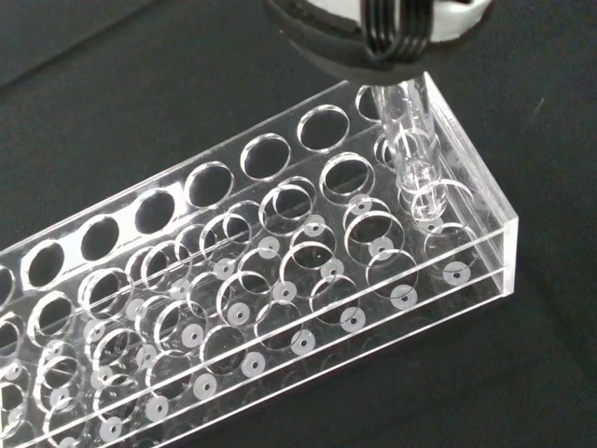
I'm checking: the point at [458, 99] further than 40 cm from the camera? no
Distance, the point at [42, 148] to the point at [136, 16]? approx. 10.6 cm
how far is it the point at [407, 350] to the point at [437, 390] approx. 1.9 cm
